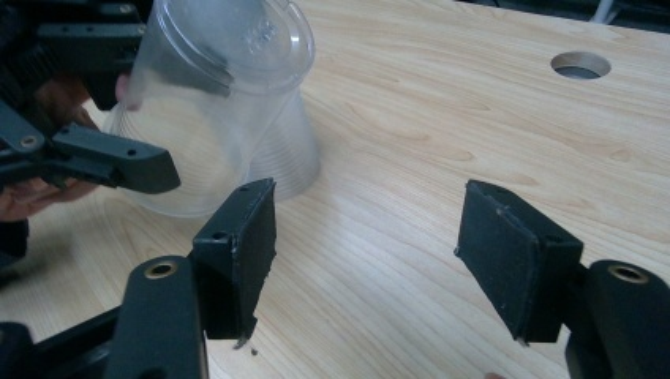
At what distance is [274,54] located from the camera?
0.108 metres

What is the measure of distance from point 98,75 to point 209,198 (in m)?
0.093

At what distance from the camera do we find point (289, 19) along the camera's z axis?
0.113 meters

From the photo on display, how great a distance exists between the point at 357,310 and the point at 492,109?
0.722ft

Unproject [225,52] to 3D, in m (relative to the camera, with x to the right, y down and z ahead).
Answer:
(-0.032, -0.040, 0.101)

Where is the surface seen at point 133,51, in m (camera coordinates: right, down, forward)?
(-0.097, -0.067, 0.165)

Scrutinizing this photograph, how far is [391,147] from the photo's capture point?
303 mm

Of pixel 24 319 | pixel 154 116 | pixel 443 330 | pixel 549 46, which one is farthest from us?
pixel 549 46

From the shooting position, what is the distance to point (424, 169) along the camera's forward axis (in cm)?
28.0

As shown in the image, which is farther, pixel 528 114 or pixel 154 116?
pixel 528 114

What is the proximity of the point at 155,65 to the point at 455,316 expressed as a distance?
198mm

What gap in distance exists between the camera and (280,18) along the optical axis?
112 millimetres

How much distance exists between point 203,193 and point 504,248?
123mm

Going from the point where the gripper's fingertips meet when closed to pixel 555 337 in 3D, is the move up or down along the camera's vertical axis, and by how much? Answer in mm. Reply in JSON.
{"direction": "down", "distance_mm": 26}

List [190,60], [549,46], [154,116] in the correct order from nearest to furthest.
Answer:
[190,60], [154,116], [549,46]

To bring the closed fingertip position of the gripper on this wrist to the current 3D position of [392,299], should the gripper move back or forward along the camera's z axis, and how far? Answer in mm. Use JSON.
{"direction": "forward", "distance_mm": 104}

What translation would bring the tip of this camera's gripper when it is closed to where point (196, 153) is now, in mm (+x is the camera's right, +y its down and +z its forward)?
(-62, -20, 20)

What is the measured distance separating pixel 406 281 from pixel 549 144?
16.8cm

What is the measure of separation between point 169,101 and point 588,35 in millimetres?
427

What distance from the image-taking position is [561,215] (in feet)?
0.767

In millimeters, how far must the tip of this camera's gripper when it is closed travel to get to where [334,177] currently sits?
180

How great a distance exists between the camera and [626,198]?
0.769ft

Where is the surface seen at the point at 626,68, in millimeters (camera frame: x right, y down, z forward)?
(272, -112, 318)

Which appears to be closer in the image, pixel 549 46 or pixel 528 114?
pixel 528 114

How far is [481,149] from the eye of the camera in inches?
11.20

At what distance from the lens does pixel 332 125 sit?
33.5cm

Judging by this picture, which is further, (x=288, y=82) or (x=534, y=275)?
(x=288, y=82)
